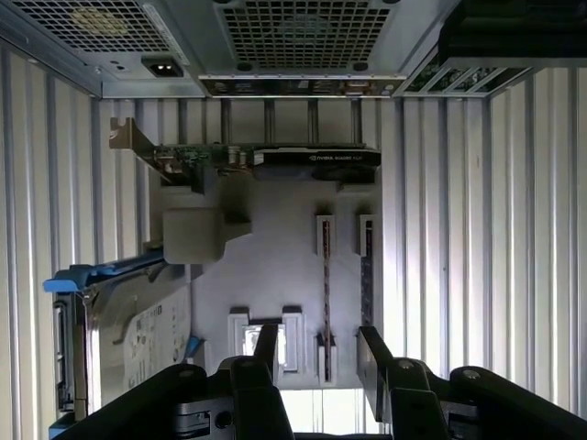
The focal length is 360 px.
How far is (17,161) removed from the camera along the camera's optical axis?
12.73 inches

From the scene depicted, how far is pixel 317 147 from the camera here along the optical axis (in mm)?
249

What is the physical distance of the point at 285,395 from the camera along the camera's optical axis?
33.1 centimetres

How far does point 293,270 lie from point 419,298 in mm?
119

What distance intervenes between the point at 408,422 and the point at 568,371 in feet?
1.172

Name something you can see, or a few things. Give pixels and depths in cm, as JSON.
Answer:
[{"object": "flat grey plastic holder", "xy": [276, 248], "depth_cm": 32.1}]

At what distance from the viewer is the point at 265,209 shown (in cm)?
32.0

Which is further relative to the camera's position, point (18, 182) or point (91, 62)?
point (18, 182)

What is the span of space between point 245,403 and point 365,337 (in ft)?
0.227

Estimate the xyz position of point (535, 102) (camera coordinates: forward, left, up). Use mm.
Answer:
(326, -220, 111)

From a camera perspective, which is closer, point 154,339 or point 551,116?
point 154,339

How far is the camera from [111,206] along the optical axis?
32.6 cm

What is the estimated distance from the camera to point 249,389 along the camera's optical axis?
0.095 m

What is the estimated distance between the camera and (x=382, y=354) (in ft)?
0.418

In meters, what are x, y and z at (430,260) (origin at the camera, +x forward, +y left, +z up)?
(0.330, -0.125, -0.034)

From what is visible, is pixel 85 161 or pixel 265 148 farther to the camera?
pixel 85 161

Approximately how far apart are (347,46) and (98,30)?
15.8 centimetres

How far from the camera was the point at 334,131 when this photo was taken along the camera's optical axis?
0.325 metres
